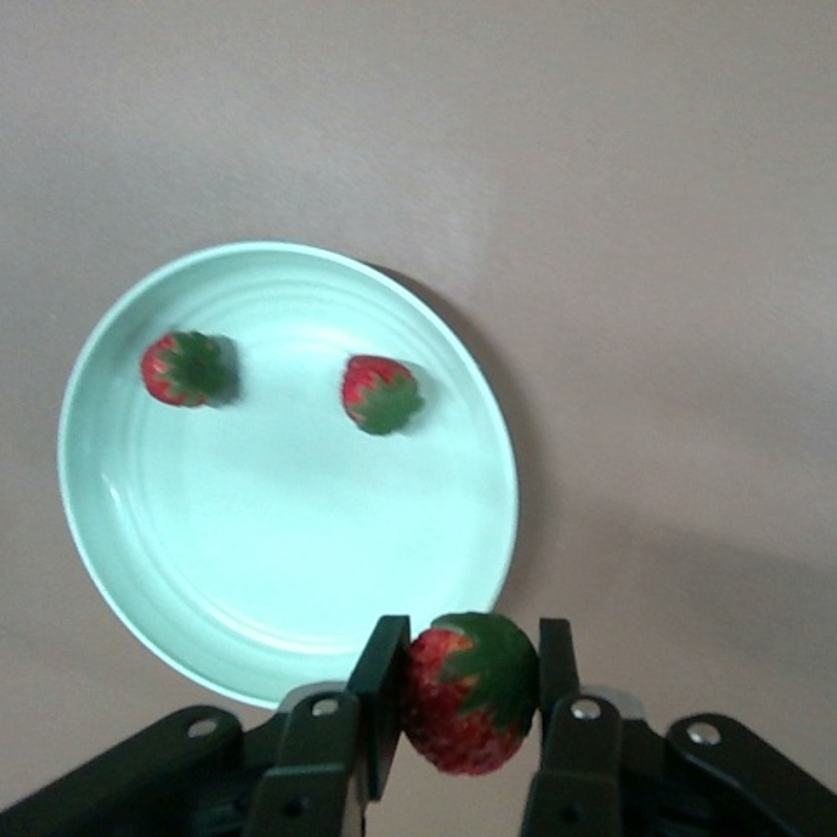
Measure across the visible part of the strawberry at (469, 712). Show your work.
Physical size ~ 3.1 cm
Edges: (469, 612), (469, 773)
Apparent size = 773 - 612 = 161 px
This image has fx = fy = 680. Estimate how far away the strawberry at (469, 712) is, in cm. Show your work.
Distance = focal length * physical size / apparent size = 680 * 3.1 / 161 = 13.1 cm
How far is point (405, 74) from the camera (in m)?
0.266
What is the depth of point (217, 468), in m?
0.303
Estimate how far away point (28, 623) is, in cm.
33.8
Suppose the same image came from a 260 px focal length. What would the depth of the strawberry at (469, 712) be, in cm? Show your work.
Distance = focal length * physical size / apparent size = 260 * 3.1 / 161 = 5.0 cm
